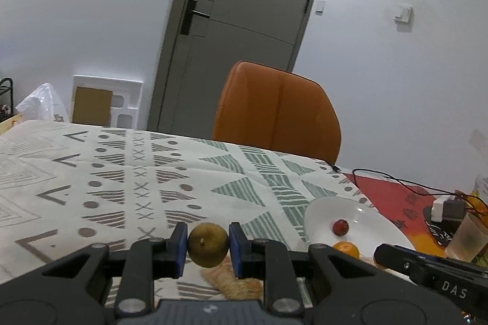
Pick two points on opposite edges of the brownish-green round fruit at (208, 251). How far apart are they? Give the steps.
Actual size ≈ 2.4 cm
Edge pixels: (208, 222), (208, 268)
Size in pixels = 268 - 222 = 46 px
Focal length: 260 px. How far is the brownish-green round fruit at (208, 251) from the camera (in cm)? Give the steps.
Depth = focal length × actual size / size in pixels = 260 × 2.4 / 46 = 13.6 cm
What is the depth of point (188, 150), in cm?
46.5
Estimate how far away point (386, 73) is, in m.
0.93
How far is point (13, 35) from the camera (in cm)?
119.5
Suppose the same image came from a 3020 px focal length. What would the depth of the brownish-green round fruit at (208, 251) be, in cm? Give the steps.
Depth = focal length × actual size / size in pixels = 3020 × 2.4 / 46 = 157.6 cm
